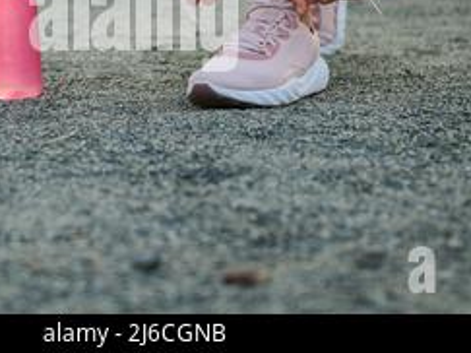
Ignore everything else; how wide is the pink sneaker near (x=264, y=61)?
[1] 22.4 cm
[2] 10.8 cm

[2]

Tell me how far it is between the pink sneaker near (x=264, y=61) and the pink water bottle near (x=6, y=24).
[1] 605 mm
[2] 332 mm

[2]

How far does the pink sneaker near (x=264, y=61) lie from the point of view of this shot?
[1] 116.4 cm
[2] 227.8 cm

[2]

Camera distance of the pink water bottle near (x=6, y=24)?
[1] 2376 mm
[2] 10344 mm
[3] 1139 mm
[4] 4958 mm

[1]

